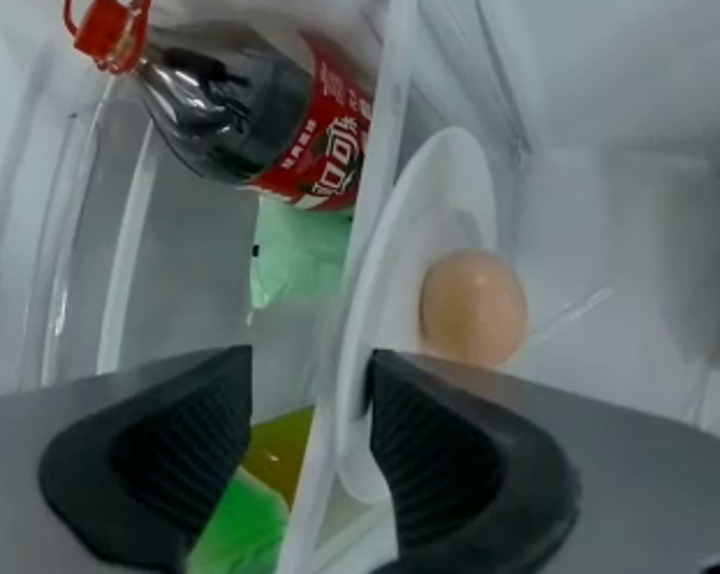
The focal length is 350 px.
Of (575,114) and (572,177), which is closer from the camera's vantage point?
(575,114)

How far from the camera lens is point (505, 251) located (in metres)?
0.342

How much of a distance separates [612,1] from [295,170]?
18.4 centimetres

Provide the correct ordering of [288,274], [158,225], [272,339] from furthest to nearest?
[272,339] → [288,274] → [158,225]

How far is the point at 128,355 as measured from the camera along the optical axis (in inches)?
8.45

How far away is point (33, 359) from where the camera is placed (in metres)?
0.258

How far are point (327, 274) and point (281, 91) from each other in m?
0.188

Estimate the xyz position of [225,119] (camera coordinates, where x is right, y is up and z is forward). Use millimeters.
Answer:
(-66, 81, 150)

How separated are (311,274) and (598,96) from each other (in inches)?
10.28

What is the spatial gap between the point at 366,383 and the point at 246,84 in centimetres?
14.6

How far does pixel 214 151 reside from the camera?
6.30 inches

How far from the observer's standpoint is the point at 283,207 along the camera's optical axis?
266mm

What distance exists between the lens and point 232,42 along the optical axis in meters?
0.144

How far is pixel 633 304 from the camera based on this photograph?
0.290 m

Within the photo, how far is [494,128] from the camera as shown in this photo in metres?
0.264

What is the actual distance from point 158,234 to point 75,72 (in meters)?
0.190

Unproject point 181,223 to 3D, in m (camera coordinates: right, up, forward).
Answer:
(-0.123, 0.040, 0.221)

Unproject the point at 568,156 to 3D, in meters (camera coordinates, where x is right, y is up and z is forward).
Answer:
(0.207, 0.116, 0.304)

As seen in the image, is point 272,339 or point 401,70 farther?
point 272,339

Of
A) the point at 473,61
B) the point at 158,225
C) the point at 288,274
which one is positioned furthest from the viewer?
the point at 288,274

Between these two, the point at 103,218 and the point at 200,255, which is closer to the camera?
the point at 103,218

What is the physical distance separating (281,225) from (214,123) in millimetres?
124

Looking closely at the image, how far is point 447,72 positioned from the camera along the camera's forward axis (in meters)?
0.189
